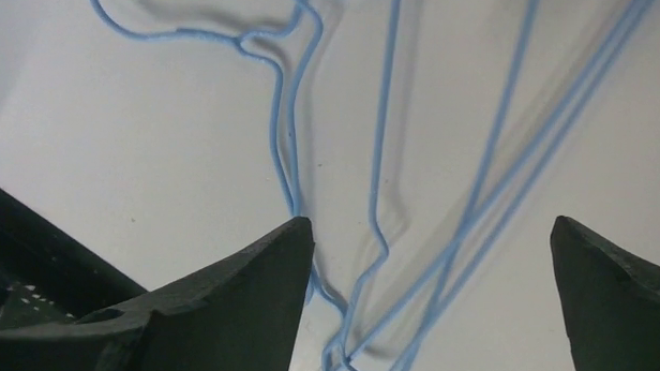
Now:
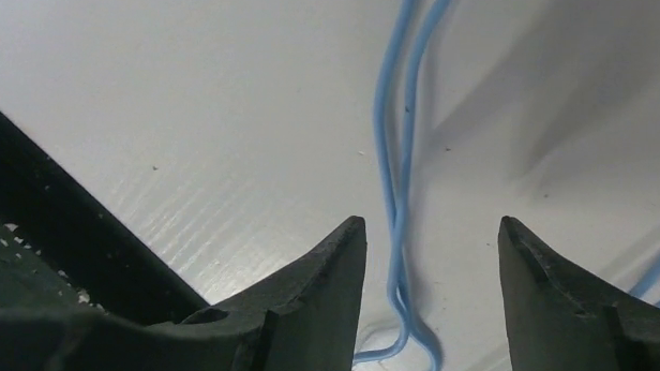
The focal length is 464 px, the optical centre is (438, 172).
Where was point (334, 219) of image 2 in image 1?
[260, 227]
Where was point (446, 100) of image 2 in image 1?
[314, 132]
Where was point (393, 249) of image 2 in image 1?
hidden
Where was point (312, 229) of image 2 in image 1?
[246, 238]
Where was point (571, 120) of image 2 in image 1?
[392, 128]
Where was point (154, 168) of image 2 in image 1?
[133, 220]
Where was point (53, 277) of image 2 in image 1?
[63, 321]
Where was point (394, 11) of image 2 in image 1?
[273, 85]
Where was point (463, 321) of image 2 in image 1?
[359, 280]
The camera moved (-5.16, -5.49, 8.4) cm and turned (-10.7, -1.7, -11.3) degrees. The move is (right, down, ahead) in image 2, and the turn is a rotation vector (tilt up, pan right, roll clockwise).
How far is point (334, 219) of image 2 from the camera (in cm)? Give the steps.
Match in image 1: (260, 227)
Lens distortion: small
Without the rotation = (260, 227) rotated by (10.7, 1.7, 11.3) degrees = (276, 106)
Parallax in y = 106 - 219 = -113 px
Pixels from centre = 106 - 172 = -66 px
Depth = (focal length * move down - pixels from centre * move ahead) / parallax = (464 * (-5.49) - (-66) * 8.4) / (-113) = (-2547.36 - (-554.4)) / (-113) = -1992.96 / (-113) = 17.6 cm
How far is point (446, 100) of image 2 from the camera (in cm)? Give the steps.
Match in image 1: (314, 132)
Lens distortion: small
Without the rotation = (314, 132) rotated by (10.7, 1.7, 11.3) degrees = (343, 20)
Parallax in x = 343 - 446 = -103 px
Pixels from centre = 343 - 438 = -95 px
Depth = (focal length * move right - pixels from centre * move ahead) / parallax = (464 * (-5.16) - (-95) * 8.4) / (-103) = (-2394.24 - (-798)) / (-103) = -1596.24 / (-103) = 15.5 cm
